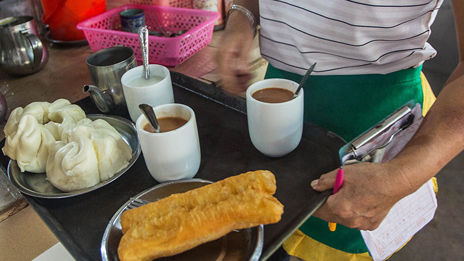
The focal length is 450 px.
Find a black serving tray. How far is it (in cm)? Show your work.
Pixel: (214, 167)
Edge pixels: (63, 243), (332, 133)
Span in pixels = √((332 − 63)² + (243 − 133)²) = 291 px
Real span ≈ 38.0 cm
Distance from the camera = focal length × real span / span in pixels = 450 × 38.0 / 291 = 58.8 cm
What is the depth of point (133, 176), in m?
0.605
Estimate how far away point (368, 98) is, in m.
0.670
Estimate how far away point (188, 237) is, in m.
0.476
